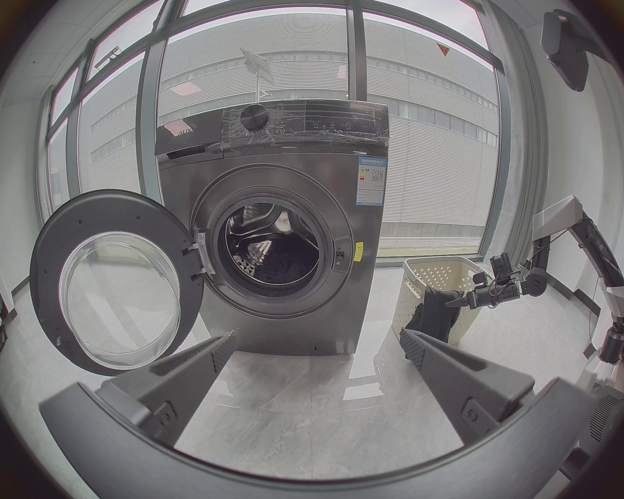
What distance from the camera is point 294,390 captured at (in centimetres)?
51.5

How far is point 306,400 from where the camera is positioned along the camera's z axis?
0.482m

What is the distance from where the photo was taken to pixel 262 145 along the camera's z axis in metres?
0.333

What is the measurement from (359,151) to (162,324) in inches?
25.26

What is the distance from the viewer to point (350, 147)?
333 mm

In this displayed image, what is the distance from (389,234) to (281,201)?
3.633 ft

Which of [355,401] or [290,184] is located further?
[355,401]

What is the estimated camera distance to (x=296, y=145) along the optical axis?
1.094 ft

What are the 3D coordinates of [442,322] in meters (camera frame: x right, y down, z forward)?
(0.410, 0.235, 0.447)

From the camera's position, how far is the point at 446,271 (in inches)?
27.75

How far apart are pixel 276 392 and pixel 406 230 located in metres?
1.321

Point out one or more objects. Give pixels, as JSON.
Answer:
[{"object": "round door", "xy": [117, 283]}, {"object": "drum", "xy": [271, 247]}]

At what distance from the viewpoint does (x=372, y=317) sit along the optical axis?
2.755 ft

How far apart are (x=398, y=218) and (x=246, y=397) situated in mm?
1375

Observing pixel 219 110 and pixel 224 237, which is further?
pixel 224 237

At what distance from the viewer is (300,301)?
51.9cm

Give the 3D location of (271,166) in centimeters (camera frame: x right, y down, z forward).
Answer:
(-9.0, -18.3, 35.9)

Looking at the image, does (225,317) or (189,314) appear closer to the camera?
(189,314)
